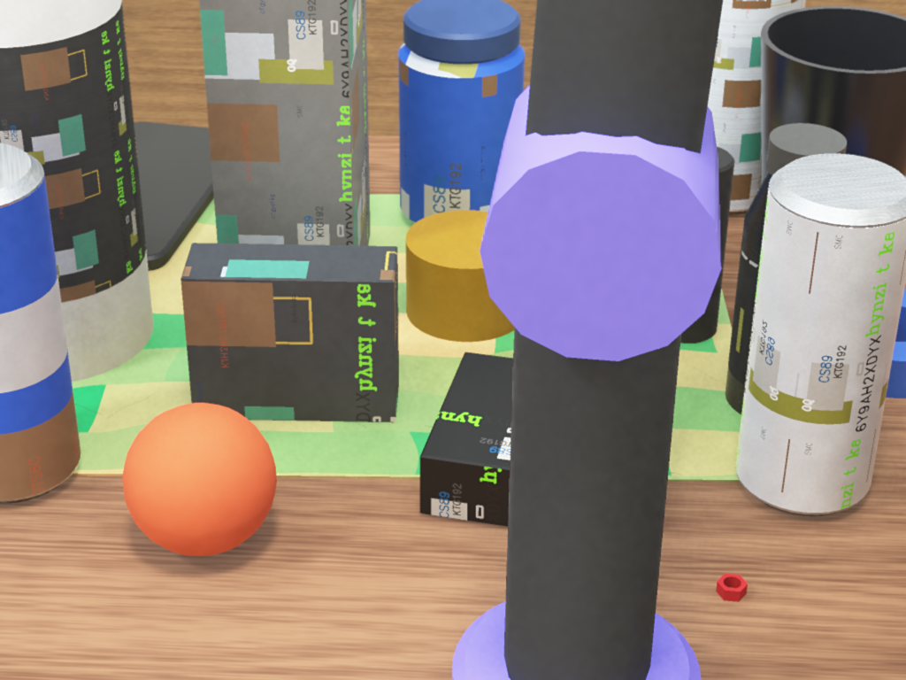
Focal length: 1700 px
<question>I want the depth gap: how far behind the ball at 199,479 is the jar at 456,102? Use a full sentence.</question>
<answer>Relative to the ball at 199,479, the jar at 456,102 is further back by 20.3 centimetres.</answer>
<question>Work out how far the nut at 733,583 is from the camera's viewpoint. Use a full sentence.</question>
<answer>From where the picture was taken, the nut at 733,583 is about 62.6 centimetres away.</answer>
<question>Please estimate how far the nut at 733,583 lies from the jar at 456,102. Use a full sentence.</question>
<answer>The direct distance between the nut at 733,583 and the jar at 456,102 works out to 29.1 centimetres.</answer>
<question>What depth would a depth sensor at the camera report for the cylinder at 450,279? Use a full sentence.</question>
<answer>The scene depth at the cylinder at 450,279 is 75.3 centimetres.</answer>
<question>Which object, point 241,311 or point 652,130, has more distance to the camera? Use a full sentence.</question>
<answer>From the camera's viewpoint, the farther of point 241,311 and point 652,130 is point 241,311.</answer>
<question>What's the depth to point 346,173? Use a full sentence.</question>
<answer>Looking through the camera, point 346,173 is about 73.7 centimetres away.</answer>
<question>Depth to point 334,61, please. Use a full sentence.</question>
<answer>The estimated depth of point 334,61 from the camera is 71.0 centimetres.</answer>
